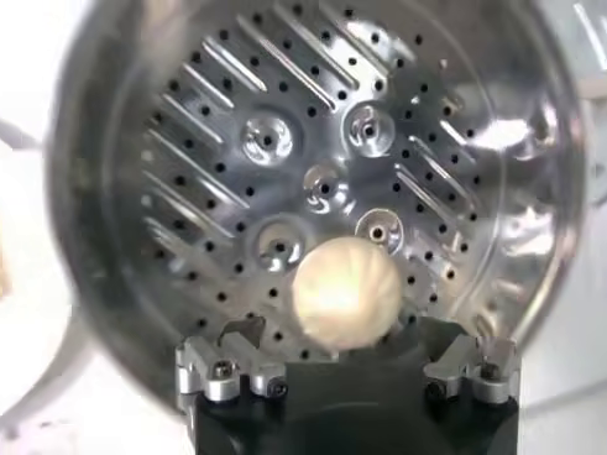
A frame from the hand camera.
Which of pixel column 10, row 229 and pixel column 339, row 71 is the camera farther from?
Pixel column 339, row 71, by depth.

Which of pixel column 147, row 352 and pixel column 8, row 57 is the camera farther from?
Pixel column 8, row 57, by depth.

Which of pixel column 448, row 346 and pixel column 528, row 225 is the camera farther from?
Pixel column 528, row 225, by depth.

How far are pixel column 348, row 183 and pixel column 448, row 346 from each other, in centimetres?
14.6 cm

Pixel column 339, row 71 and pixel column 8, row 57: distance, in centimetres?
I'd say 30.9 cm.

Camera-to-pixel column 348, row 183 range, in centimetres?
Pixel column 348, row 183 sits about 29.0 cm away.

